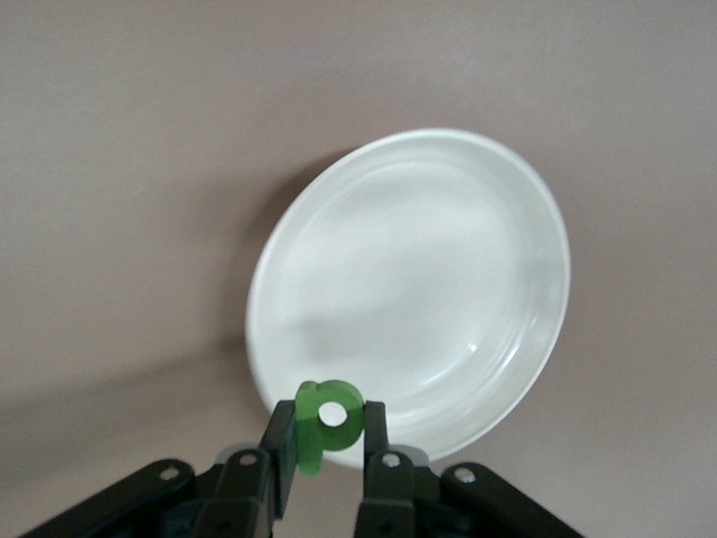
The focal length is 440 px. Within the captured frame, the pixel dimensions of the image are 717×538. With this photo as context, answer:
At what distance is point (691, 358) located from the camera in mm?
374

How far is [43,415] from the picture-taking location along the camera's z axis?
21.3 centimetres

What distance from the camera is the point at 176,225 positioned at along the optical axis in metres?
0.213

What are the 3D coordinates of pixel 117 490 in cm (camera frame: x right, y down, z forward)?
(-5.9, 5.3, 10.4)

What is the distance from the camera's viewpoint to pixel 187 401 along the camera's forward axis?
23.6 cm

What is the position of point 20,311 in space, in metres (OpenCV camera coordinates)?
(-0.158, 0.019, 0.199)

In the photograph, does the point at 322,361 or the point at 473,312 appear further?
the point at 473,312

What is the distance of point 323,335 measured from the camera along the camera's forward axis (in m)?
0.247

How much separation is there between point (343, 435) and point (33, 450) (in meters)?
0.174

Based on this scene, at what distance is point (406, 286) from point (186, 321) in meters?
0.124

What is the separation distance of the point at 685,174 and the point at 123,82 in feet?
1.221

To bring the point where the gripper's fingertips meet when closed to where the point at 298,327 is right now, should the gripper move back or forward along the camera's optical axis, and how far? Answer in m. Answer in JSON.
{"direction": "forward", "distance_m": 0.074}

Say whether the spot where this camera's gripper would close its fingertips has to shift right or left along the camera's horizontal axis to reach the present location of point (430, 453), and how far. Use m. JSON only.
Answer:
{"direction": "right", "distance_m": 0.055}

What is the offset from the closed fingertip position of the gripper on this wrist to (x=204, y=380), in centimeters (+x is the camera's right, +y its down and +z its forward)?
(-7.5, 0.0, 7.2)

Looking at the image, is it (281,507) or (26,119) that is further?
(26,119)

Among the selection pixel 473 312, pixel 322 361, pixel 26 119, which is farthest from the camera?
pixel 473 312

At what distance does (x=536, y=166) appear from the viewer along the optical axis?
0.276m

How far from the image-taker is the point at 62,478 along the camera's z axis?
0.223 meters

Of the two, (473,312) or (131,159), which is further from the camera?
(473,312)

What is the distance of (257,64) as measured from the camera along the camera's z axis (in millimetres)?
208

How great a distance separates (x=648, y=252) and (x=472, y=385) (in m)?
0.174

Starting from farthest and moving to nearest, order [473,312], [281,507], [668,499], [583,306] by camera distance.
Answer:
1. [668,499]
2. [583,306]
3. [473,312]
4. [281,507]

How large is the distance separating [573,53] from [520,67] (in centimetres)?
4.0

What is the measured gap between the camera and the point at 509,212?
0.264m

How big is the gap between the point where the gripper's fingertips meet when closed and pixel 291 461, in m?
0.023

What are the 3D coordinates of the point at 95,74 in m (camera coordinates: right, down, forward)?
(-0.116, -0.086, 0.187)

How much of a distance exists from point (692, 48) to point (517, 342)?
0.236 meters
